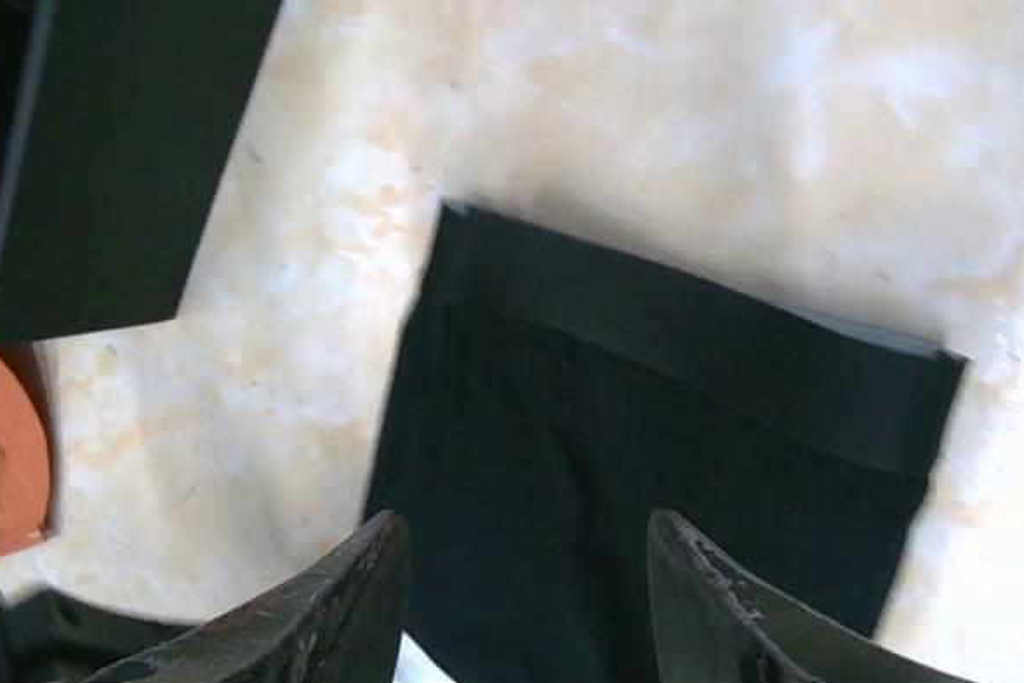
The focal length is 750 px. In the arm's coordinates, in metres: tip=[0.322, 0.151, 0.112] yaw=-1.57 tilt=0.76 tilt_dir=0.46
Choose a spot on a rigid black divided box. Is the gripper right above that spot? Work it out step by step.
Rigid black divided box: at (28, 120)
Where the gripper would land: (649, 433)
Error right in the picture ~ -0.154 m
Error up in the picture ~ 0.088 m
Picture right, in the arm's axes = (cos(yaw), sin(yaw)) = (cos(-1.57), sin(-1.57)) = (0.001, -1.000)
Picture up, in the arm's axes = (-sin(yaw), cos(yaw)) = (1.000, 0.001)
Move = error right * picture right + error up * picture up = -0.154 * (0.001, -1.000) + 0.088 * (1.000, 0.001) = (0.088, 0.154) m
Goal = tip + move = (0.322, 0.151) + (0.088, 0.154) = (0.410, 0.305) m
Distance to move = sqrt(0.088**2 + 0.154**2) = 0.177 m
Lined up (within 0.02 m)? 0.177 >= 0.02, so no
